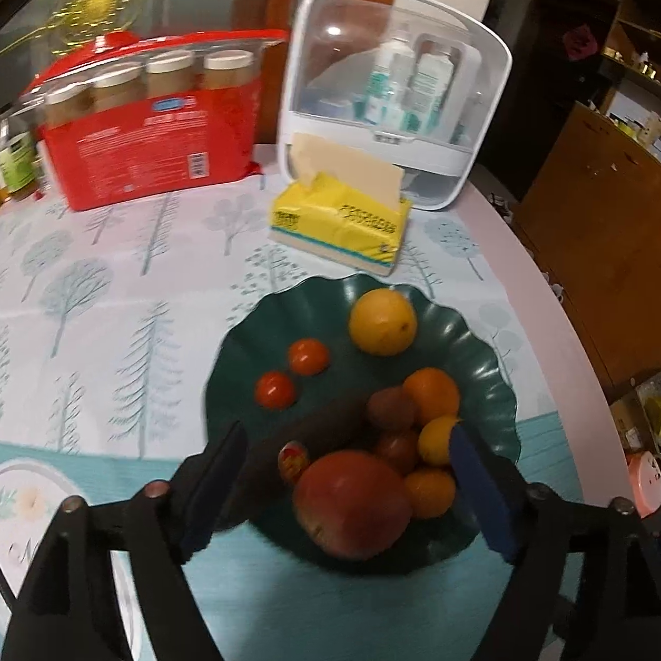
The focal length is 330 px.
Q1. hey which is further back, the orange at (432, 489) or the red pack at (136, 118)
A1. The red pack

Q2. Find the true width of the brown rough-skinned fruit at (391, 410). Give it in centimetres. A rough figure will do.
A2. Around 3 centimetres

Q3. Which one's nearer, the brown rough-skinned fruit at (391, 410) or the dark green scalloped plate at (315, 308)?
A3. The brown rough-skinned fruit

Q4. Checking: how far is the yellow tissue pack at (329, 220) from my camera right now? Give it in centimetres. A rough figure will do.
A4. Around 30 centimetres

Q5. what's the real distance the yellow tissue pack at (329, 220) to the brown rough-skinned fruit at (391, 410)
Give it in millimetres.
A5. Around 193 millimetres

